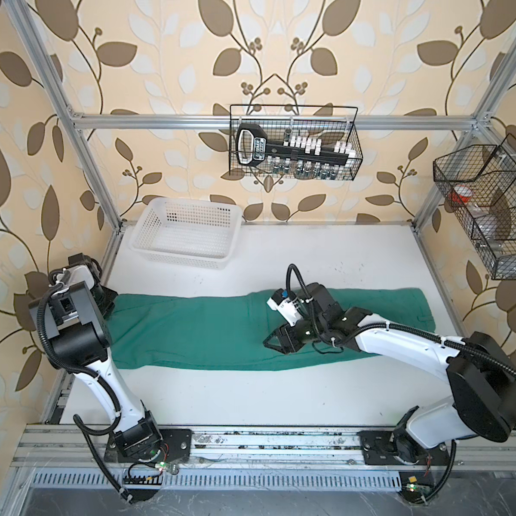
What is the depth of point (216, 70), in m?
0.841
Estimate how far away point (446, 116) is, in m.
0.936
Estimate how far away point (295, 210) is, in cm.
122.2
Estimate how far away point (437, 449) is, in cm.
74.8
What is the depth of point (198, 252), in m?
1.148
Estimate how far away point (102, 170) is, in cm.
108.5
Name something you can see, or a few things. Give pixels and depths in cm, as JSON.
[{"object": "white plastic mesh basket", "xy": [201, 234], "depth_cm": 119.2}, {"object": "black handled tool", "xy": [253, 149], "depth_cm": 87.0}]
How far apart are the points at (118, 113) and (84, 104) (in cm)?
9.5
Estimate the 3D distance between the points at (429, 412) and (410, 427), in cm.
7.1
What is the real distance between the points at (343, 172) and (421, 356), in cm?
55.5
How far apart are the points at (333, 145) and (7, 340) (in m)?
0.918
